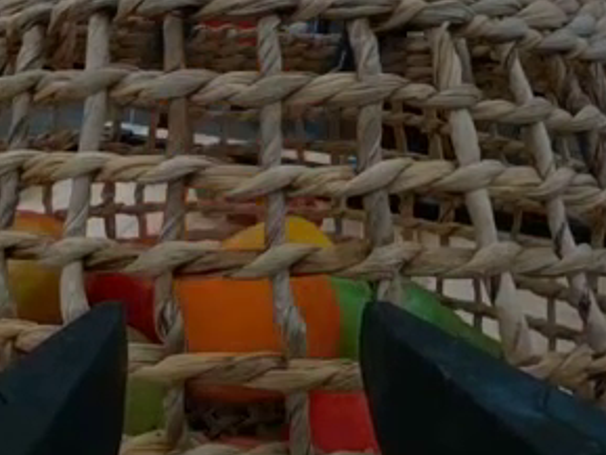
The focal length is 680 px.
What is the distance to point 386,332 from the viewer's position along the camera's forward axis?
3.89 inches

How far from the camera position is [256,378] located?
0.133m

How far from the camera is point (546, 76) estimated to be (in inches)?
7.04

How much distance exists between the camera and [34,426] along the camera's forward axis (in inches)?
2.45

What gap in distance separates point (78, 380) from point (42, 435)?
1.3 centimetres

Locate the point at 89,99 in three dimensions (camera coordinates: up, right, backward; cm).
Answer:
(3.0, -5.1, -15.4)

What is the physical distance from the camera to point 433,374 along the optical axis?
0.281 feet

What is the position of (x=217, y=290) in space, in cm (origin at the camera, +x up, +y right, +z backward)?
(-1.4, -1.9, -14.6)

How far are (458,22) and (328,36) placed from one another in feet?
0.096

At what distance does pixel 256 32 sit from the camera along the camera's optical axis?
0.153 metres

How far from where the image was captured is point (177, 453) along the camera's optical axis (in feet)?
0.449

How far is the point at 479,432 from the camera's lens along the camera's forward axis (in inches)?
3.02

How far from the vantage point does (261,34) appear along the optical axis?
0.152m

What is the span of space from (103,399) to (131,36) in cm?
10.7

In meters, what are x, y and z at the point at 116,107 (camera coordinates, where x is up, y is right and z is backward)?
(0.028, -0.044, -0.156)

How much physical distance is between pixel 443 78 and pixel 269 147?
0.141 feet
